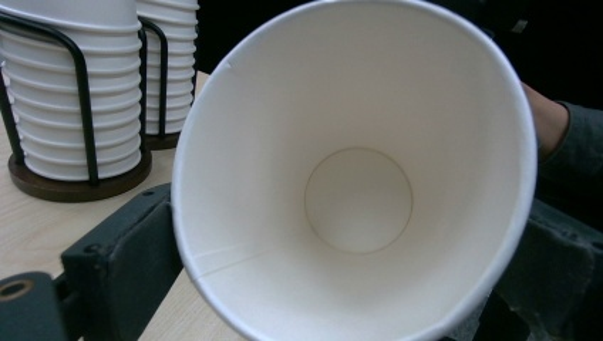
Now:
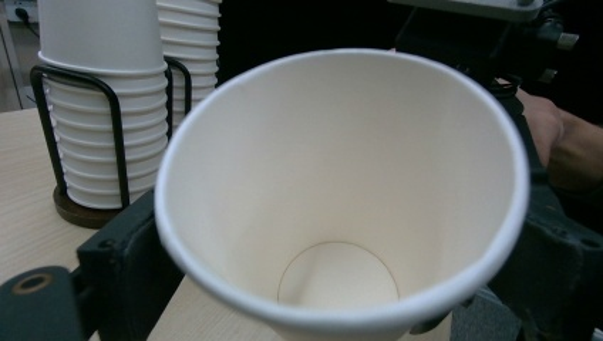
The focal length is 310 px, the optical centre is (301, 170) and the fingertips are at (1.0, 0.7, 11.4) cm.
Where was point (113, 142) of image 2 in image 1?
[78, 107]
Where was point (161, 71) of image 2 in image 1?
[134, 30]
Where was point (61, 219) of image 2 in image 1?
[18, 191]
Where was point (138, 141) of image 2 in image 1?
[108, 107]
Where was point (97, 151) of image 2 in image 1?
[59, 115]
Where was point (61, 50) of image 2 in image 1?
out of view
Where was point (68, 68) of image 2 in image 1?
[25, 17]
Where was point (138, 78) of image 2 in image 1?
[108, 36]
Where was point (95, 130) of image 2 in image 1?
[58, 91]
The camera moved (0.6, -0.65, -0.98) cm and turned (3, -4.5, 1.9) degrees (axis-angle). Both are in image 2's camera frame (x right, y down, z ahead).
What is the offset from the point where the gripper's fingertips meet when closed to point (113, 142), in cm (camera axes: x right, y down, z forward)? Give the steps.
Same point in image 1: (78, 107)
Lens distortion: small
With the camera's turn undone = (78, 107) rotated by (-3, 4.5, -1.9) degrees = (113, 133)
Shift in y = 133 - 142 = -9 px, too small to triangulate
Depth by eye ≈ 24.0 cm
Right of the camera = (x - centre x) × depth / focal length = (113 - 301) × 24.0 / 310 = -14.6 cm
Down from the camera = (y - centre y) × depth / focal length = (142 - 170) × 24.0 / 310 = -2.2 cm
Offset = (right, down, depth) - fingertips = (-14.6, -2.2, 24.0) - (1.0, 0.7, 11.4) = (-15.6, -2.9, 12.6) cm
Between the fingers? no
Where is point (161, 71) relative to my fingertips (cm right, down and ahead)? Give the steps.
Same point in image 1: (134, 30)
Lens distortion: small, but the point shifts too little to triangulate reliably
Depth by eye ≈ 25.2 cm
Right of the camera = (x - centre x) × depth / focal length = (161 - 301) × 25.2 / 310 = -11.4 cm
Down from the camera = (y - centre y) × depth / focal length = (71 - 170) × 25.2 / 310 = -8.0 cm
Offset = (right, down, depth) - fingertips = (-11.4, -8.0, 25.2) - (1.0, 0.7, 11.4) = (-12.4, -8.7, 13.8) cm
Between the fingers? no
